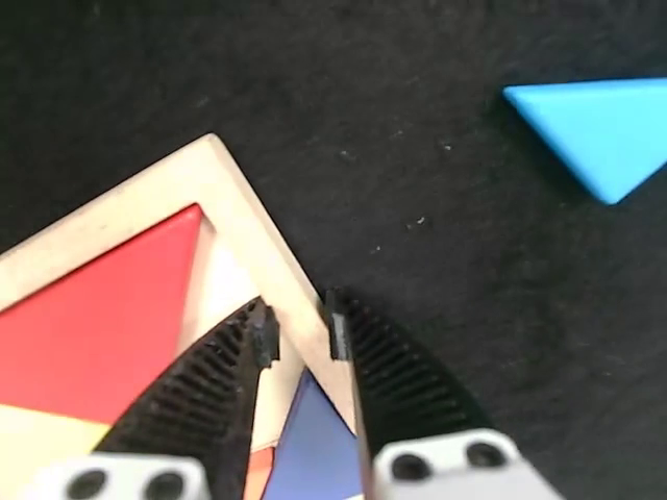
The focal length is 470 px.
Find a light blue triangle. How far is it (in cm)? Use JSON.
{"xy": [606, 129], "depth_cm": 10.4}
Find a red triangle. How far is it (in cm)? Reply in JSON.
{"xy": [93, 311], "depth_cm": 12.3}
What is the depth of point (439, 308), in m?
0.128
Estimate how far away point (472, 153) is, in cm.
11.0
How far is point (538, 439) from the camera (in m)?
0.153
